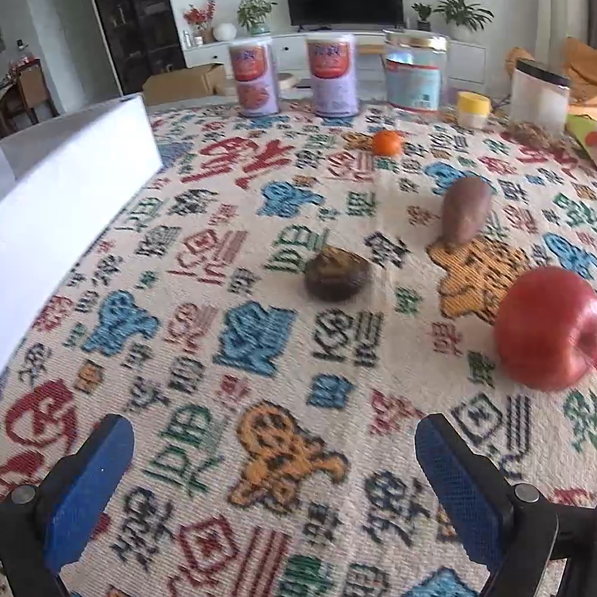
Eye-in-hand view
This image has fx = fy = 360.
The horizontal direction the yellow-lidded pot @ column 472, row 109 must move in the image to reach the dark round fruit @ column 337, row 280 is left.
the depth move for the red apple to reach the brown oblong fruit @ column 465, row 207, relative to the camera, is farther
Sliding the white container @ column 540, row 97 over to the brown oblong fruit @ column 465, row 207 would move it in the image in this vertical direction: down.
